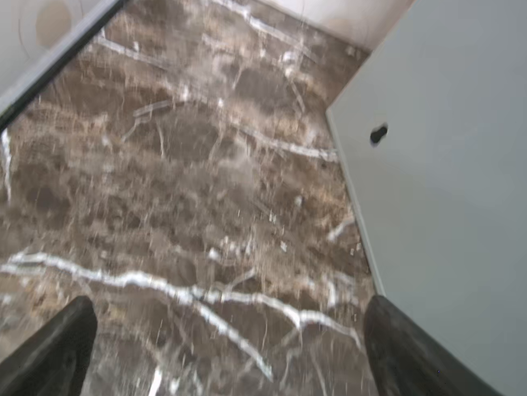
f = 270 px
<question>The marble, left of the hand or right of it?</question>
<answer>left</answer>
<question>How far in front of the tool tip does the marble sit along the gripper's axis, ignoring sideways offset, in centimeters?</question>
<answer>approximately 16.1 centimetres</answer>
